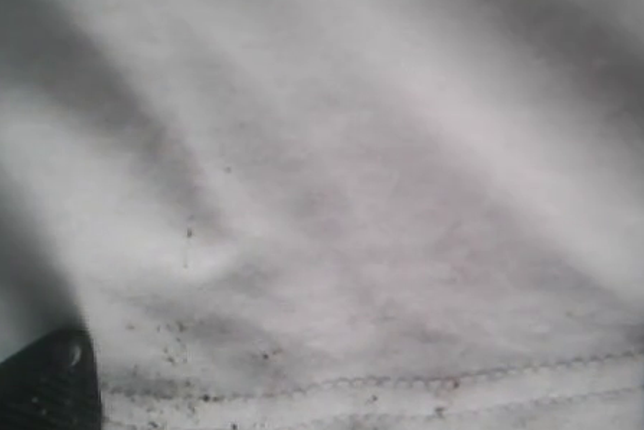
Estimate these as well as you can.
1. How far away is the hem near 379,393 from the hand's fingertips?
Around 0.2 inches
